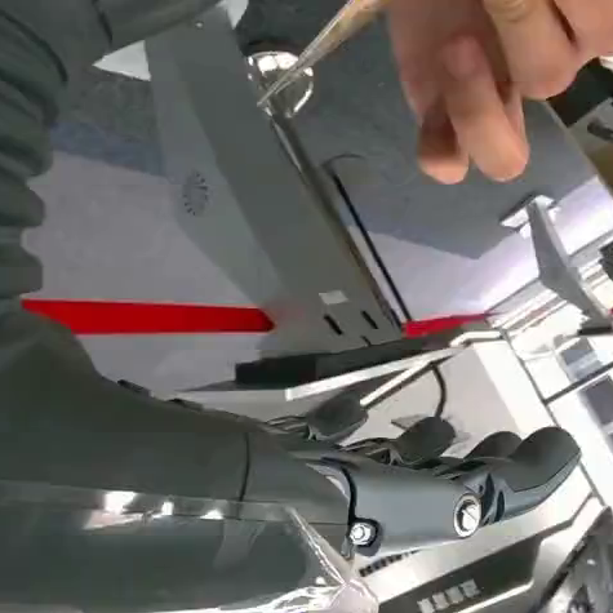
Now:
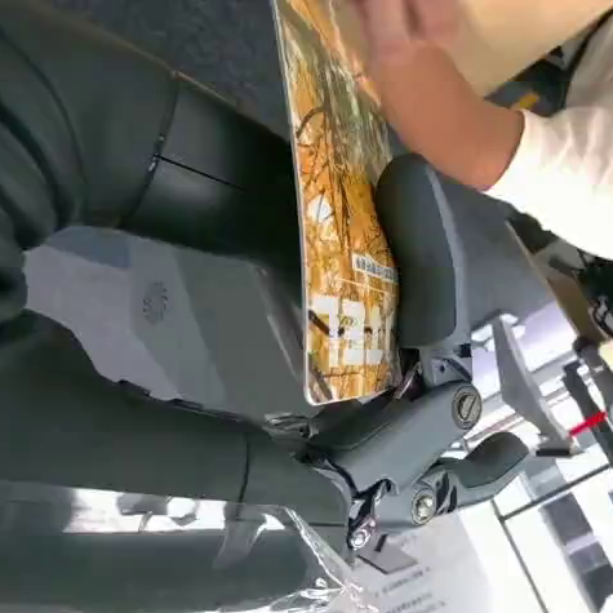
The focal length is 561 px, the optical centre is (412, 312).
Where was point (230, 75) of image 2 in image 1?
out of view
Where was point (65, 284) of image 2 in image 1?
[101, 194]
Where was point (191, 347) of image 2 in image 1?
[238, 233]
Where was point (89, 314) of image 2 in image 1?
[129, 223]
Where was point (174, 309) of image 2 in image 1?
[216, 197]
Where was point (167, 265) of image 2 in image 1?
[201, 153]
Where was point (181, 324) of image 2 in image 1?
[224, 211]
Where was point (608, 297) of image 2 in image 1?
out of view
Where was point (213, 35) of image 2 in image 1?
out of view
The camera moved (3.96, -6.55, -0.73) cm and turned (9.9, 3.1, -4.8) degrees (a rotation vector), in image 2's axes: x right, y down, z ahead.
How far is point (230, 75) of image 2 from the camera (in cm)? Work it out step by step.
In image 1: out of view, so can't triangulate
Depth by eye ≈ 134.5 cm
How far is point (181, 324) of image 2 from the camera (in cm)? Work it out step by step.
In image 1: (224, 211)
Lens distortion: small
With the camera's turn undone = (224, 211) rotated by (-9.9, -3.1, 4.8) degrees = (199, 291)
Disparity in y = 291 − 324 = -33 px
Pixels from centre = 291 − 312 = -21 px
Depth = (focal length × move down − pixels from centre × move ahead) / disparity = (561 × (-6.55) − (-21) × (-0.73)) / (-33) = (-3674.55 − 15.33) / (-33) = -3689.88 / (-33) = 111.8 cm
